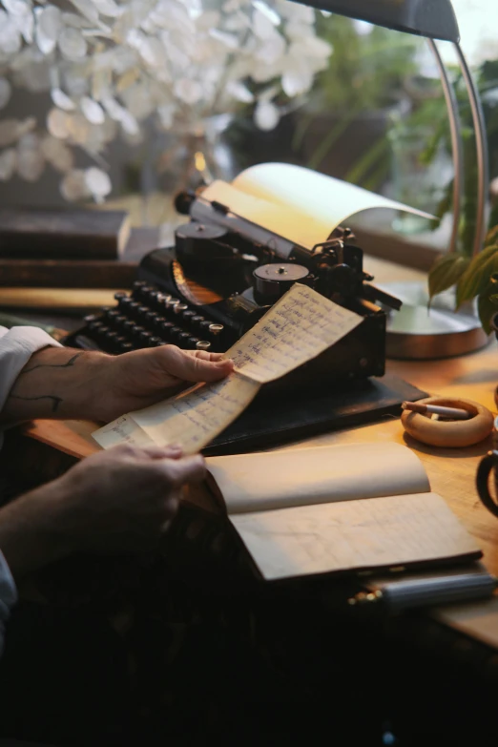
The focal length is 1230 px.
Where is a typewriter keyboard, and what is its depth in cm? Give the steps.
Position in the image: (148, 324)
Edge pixels: (70, 336), (222, 324)
Span in pixels = √((222 − 70)² + (336 − 324)²) = 152 px
Actual span ≈ 16.7 cm
Distance = focal length × actual span / span in pixels = 1230 × 16.7 / 152 = 135.1 cm
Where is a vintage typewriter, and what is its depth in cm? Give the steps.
Position in the image: (237, 298)
Edge pixels: (139, 266), (423, 395)
Span in pixels = √((423 − 139)² + (395 − 266)²) = 312 px
Actual span ≈ 31.7 cm
Distance = focal length × actual span / span in pixels = 1230 × 31.7 / 312 = 125.0 cm
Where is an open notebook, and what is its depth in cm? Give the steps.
Position in the image: (336, 508)
Edge pixels: (187, 497), (473, 540)
Span in pixels = √((473 − 187)² + (540 − 497)²) = 289 px
Actual span ≈ 24.1 cm
Distance = focal length × actual span / span in pixels = 1230 × 24.1 / 289 = 102.6 cm
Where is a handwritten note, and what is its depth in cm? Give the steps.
Position in the image: (251, 371)
Edge pixels: (104, 447), (341, 306)
Span in pixels = √((341 − 104)² + (447 − 306)²) = 276 px
Actual span ≈ 24.3 cm
Distance = focal length × actual span / span in pixels = 1230 × 24.3 / 276 = 108.3 cm
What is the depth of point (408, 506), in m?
1.03
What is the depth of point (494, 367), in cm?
136.0
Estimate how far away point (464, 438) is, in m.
1.15
